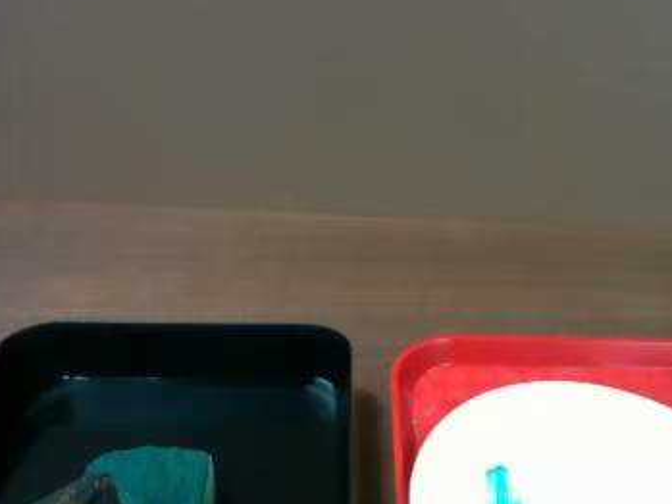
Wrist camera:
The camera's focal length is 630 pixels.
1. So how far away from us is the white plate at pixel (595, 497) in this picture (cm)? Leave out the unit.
30
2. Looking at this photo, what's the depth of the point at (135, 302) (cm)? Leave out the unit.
47
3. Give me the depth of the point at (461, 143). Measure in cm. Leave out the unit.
58
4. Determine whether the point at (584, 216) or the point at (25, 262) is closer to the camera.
point at (25, 262)
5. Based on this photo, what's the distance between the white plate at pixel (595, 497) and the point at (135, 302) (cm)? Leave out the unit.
34
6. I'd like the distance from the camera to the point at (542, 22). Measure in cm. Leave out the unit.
53
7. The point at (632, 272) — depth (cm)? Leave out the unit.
53
